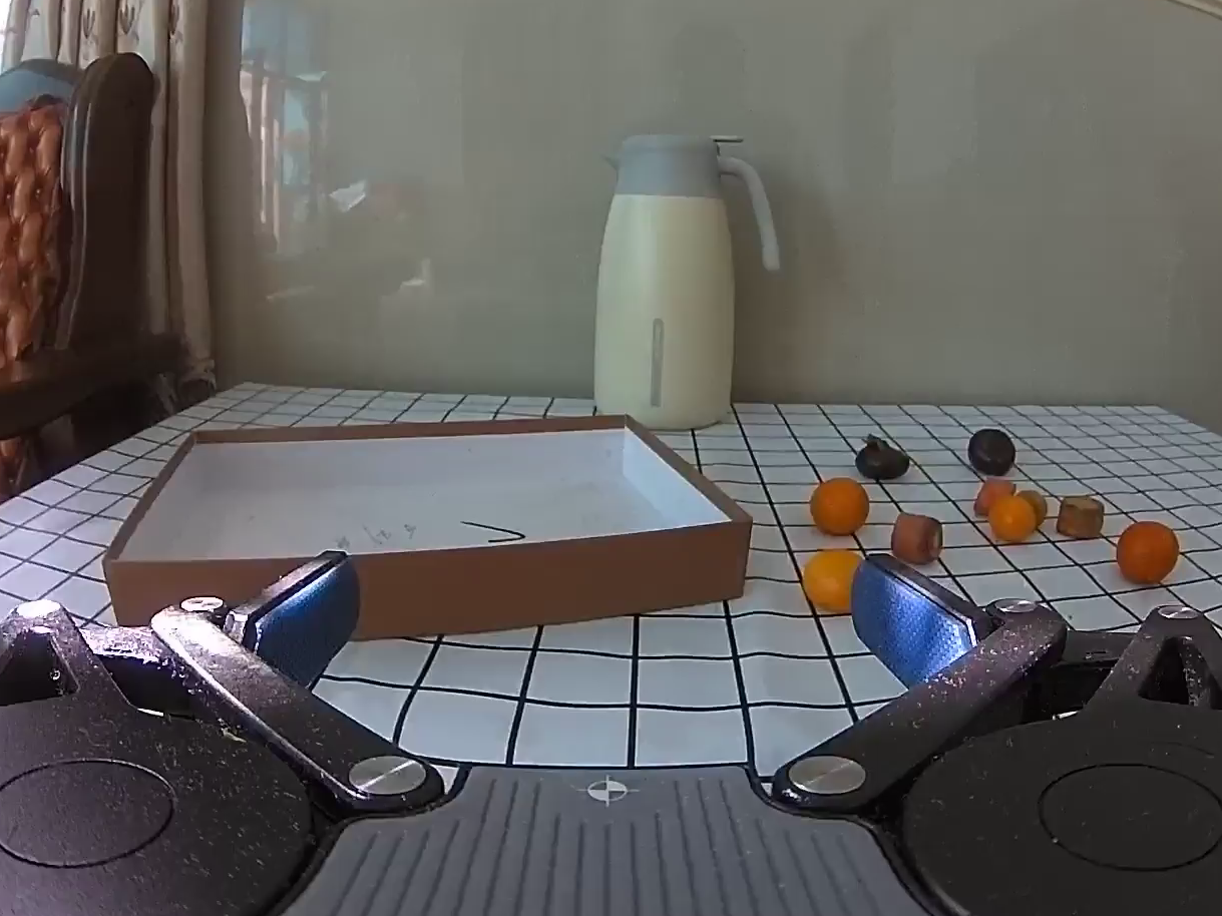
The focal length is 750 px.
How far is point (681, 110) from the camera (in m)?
0.779
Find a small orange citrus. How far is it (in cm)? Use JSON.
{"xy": [828, 574], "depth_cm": 37.3}
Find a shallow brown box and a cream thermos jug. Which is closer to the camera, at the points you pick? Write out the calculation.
Shallow brown box: at (516, 520), depth ~ 48.7 cm
Cream thermos jug: at (667, 295), depth ~ 67.5 cm
Depths: 48.7 < 67.5
Closer: shallow brown box
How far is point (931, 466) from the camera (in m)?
0.605
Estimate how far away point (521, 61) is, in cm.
77.8
